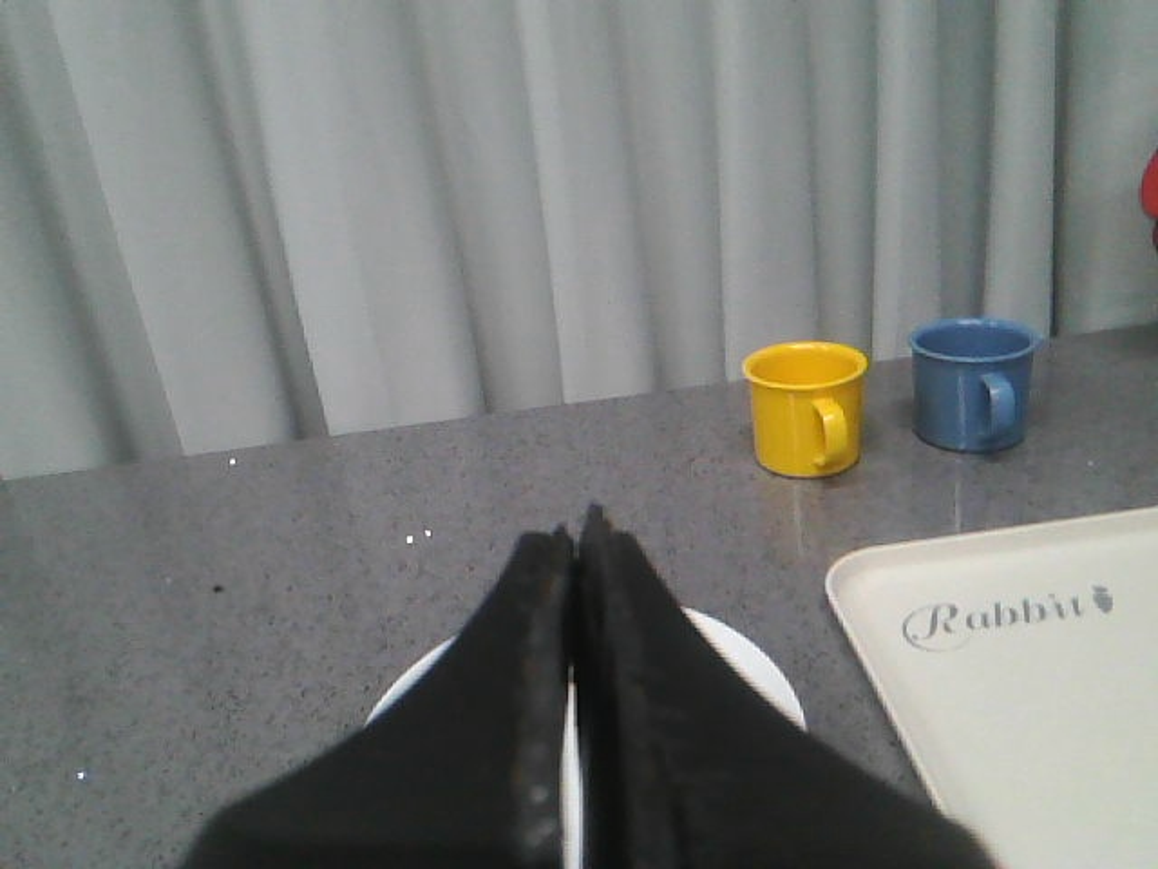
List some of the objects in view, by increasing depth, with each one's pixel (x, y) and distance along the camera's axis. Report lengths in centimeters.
1. cream tray: [1015, 668], 38.9 cm
2. white plate: [739, 652], 39.7 cm
3. yellow mug: [806, 397], 54.9 cm
4. blue mug: [972, 377], 55.6 cm
5. gray curtain: [225, 223], 68.7 cm

